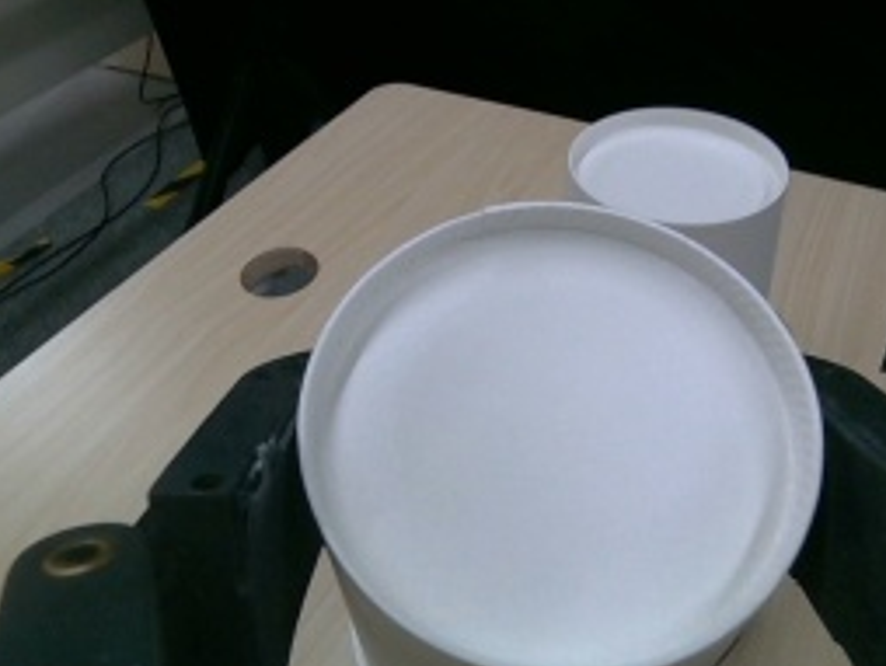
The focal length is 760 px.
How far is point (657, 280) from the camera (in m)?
0.090
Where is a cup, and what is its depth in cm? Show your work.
Position in the image: (678, 169)
Endpoints: (592, 126), (779, 221)
Apparent size = √((779 - 592)² + (221 - 126)²) = 210 px
Real size ≈ 5.4 cm
Depth = focal length × real size / apparent size = 760 × 5.4 / 210 = 19.5 cm
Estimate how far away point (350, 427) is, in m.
0.082
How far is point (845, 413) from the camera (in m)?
0.083
